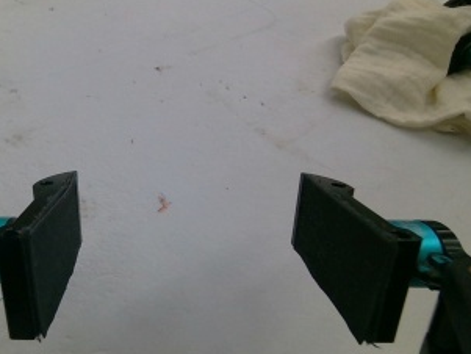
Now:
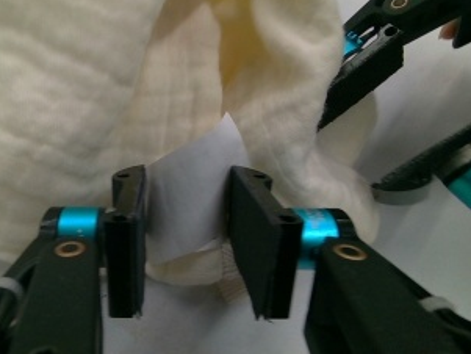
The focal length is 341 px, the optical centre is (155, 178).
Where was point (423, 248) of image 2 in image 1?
[439, 151]
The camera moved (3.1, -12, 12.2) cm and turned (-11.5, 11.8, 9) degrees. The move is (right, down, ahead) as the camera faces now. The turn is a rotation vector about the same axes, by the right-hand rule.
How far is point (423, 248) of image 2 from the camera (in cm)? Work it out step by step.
Same point in image 1: (439, 151)
Lens distortion: small
Without the rotation = (439, 151) rotated by (11.5, -11.8, -9) degrees = (334, 53)
Shift in y = 53 - 248 = -195 px
Pixels from centre = 53 - 178 = -125 px
Depth = (focal length × move down - pixels from centre × move ahead) / shift = (341 × (-12) - (-125) × 12.2) / (-195) = (-4092 - (-1525)) / (-195) = -2567 / (-195) = 13.2 cm
